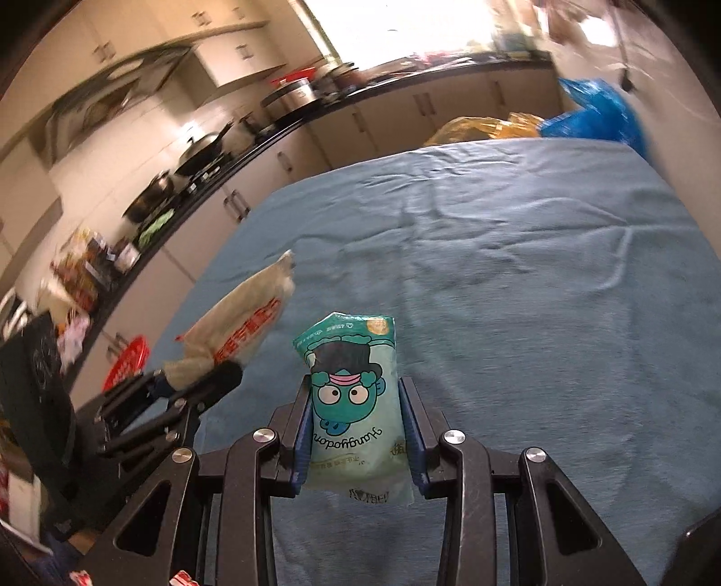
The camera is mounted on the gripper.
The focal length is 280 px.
more remote of the spot at pixel 139,230 and the spot at pixel 273,438: spot at pixel 139,230
the spot at pixel 210,479 depth (from camera) (centimeters): 6
the spot at pixel 574,421 camera range (centimeters): 10
farther item, the spot at pixel 294,433 vs the spot at pixel 506,214: spot at pixel 506,214
